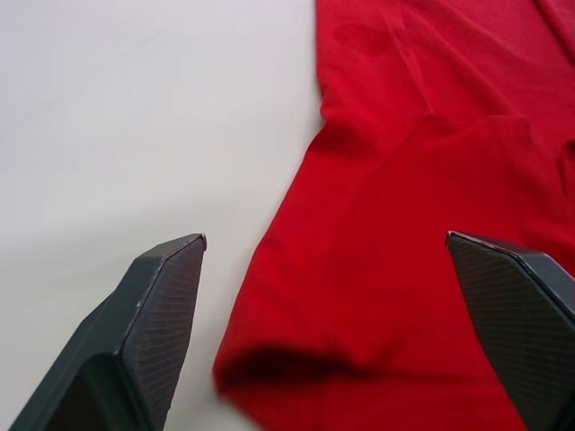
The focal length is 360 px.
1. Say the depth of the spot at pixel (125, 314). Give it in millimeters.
61 mm
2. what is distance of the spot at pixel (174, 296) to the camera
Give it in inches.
3.0 in
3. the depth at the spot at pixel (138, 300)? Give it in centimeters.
6.3 cm
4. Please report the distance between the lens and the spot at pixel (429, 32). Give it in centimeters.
26.0 cm
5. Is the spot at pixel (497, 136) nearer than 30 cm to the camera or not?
Yes
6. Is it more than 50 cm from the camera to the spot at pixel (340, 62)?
No
